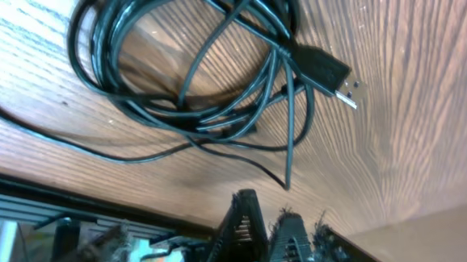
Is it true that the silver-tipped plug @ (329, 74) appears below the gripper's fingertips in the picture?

no

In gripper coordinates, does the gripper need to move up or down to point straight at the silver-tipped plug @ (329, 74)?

up

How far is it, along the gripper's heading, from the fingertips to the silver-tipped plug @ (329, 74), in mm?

about 63 millimetres

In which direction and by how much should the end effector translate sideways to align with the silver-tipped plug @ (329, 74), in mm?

right by 54 millimetres

